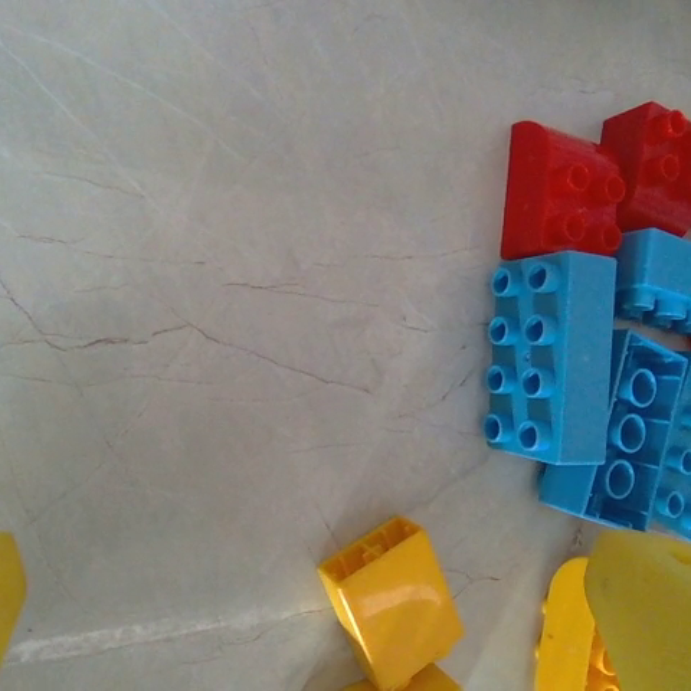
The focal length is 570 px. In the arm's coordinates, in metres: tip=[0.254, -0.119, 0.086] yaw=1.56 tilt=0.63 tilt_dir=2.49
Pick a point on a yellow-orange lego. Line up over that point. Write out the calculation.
Yellow-orange lego: pixel (386, 586)
Going straight down, the gripper lands at: (202, 483)
Offset right in the picture ≈ 0.049 m
Offset up in the picture ≈ -0.030 m
Picture right, in the arm's axes = (cos(yaw), sin(yaw)) = (cos(1.56), sin(1.56)) = (0.011, 1.000)
Picture up, in the arm's axes = (-sin(yaw), cos(yaw)) = (-1.000, 0.011)
Move = offset right × picture right + offset up × picture up = 0.049 × (0.011, 1.000) + (-0.030) × (-1.000, 0.011) = (0.031, 0.049) m
Target = tip + move = (0.254, -0.119) + (0.031, 0.049) = (0.285, -0.070) m
Length of the move = √(0.031² + 0.049²) = 0.058 m
Lined up before moving (within 0.02 m)? 0.058 ≥ 0.02, so no
